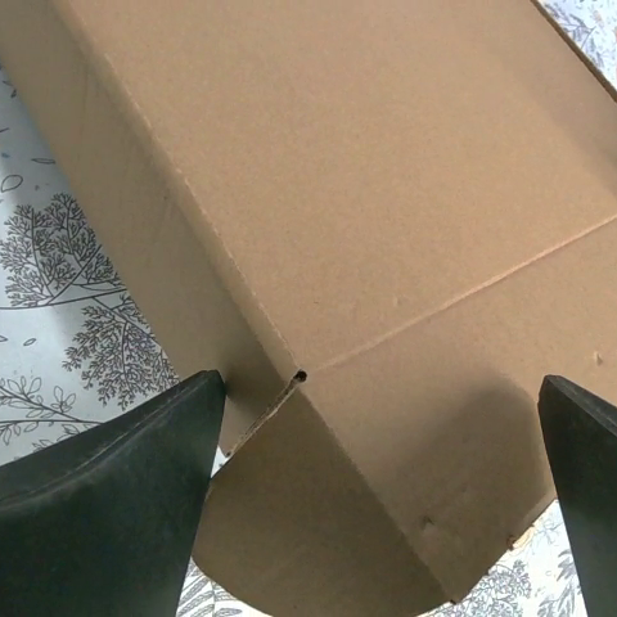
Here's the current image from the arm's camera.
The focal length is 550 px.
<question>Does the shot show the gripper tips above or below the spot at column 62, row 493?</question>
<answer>In the shot, the gripper tips are above the spot at column 62, row 493.</answer>
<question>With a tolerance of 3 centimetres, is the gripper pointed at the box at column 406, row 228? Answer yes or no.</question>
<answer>yes</answer>
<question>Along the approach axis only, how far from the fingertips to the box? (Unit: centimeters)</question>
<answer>4.6 centimetres more.</answer>
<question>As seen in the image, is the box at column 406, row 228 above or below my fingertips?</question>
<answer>The box at column 406, row 228 appears above the fingertips in the image.</answer>
